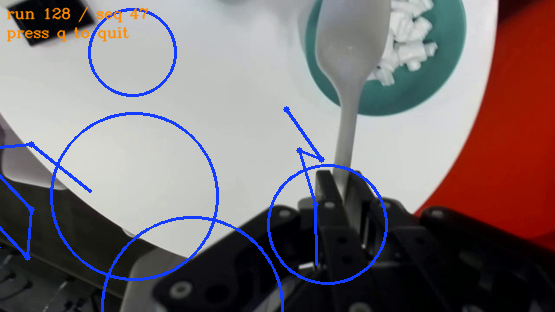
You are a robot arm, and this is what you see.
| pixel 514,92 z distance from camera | 68.1 centimeters |
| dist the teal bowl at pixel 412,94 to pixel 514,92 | 43.5 centimeters |
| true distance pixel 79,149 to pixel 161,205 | 21.6 centimeters |
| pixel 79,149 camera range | 70.4 centimeters |
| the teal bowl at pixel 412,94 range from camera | 40.7 centimeters |
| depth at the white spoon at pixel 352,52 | 17.3 centimeters |
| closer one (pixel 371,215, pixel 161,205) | pixel 371,215 |
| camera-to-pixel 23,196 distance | 244.7 centimeters |
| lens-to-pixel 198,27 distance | 48.0 centimeters |
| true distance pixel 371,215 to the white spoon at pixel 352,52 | 9.3 centimeters |
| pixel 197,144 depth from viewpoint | 60.3 centimeters |
